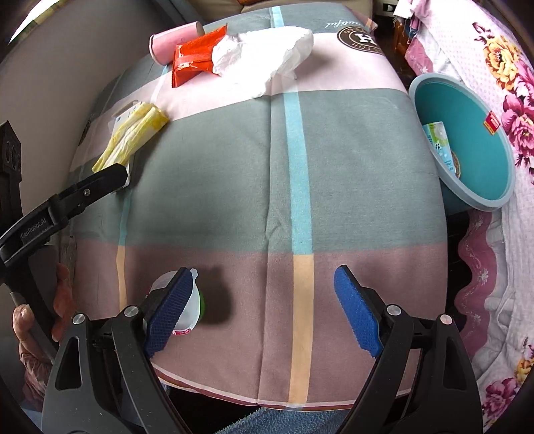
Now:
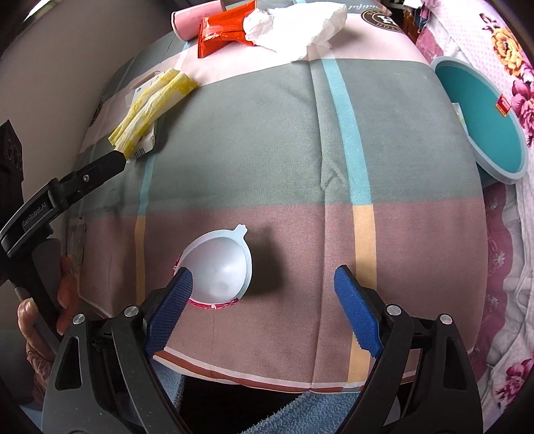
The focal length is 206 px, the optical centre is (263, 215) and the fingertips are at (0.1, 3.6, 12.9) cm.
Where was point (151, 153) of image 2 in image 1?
[128, 188]
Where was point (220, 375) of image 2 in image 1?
[186, 385]
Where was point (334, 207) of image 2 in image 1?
[276, 255]
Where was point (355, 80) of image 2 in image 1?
[315, 117]
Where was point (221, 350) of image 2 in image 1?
[185, 365]
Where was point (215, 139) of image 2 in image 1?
[180, 180]
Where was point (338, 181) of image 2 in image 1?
[282, 231]
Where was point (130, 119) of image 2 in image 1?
[110, 153]
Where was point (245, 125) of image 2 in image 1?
[206, 168]
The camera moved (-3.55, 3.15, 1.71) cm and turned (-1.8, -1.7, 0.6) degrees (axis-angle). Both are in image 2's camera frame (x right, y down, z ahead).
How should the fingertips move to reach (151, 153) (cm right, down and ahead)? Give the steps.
In image 1: (128, 188)
Lens distortion: too large to triangulate
Depth by eye: about 21.1 cm
Right of the camera: about -13.3 cm
Down from the camera: about -7.4 cm
Offset = (right, down, depth) - fingertips = (-13.3, -7.4, 21.1) - (0.1, 3.6, 12.9) = (-13.4, -11.0, 8.2) cm
Would closing now pinch that exact spot? no
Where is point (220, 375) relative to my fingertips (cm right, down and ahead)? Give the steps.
In image 1: (186, 385)
Lens distortion: too large to triangulate
Depth by eye: about 13.9 cm
Right of the camera: about -3.8 cm
Down from the camera: about 14.3 cm
Offset = (right, down, depth) - fingertips = (-3.8, 14.3, 13.9) - (0.1, 3.6, 12.9) = (-3.9, 10.7, 1.0) cm
Would closing now pinch that exact spot? no
